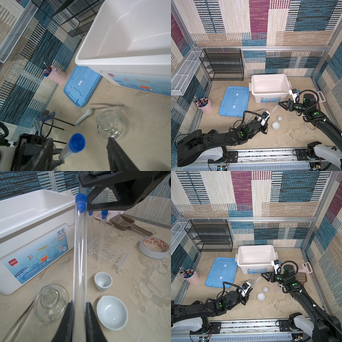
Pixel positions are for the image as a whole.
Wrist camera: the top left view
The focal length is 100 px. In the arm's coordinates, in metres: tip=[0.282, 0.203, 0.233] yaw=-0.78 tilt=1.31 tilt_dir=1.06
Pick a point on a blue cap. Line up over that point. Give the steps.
Blue cap: pixel (77, 144)
Where the gripper would land: (80, 144)
Offset right in the image ≈ -0.004 m
Offset up in the image ≈ 0.000 m
Image right, in the arm's axes = (cos(yaw), sin(yaw)) = (cos(-0.78), sin(-0.78)) = (0.711, -0.703)
Image up, in the arm's axes = (-sin(yaw), cos(yaw)) = (0.703, 0.711)
Move = offset right · image right + offset up · image up = -0.004 · (0.711, -0.703) + 0.000 · (0.703, 0.711) = (-0.003, 0.003) m
Goal = tip + move = (0.282, 0.203) + (-0.003, 0.003) = (0.279, 0.206) m
Length of the move = √((-0.003)² + 0.003²) = 0.004 m
Already lined up (within 0.02 m)? 0.004 < 0.02, so yes
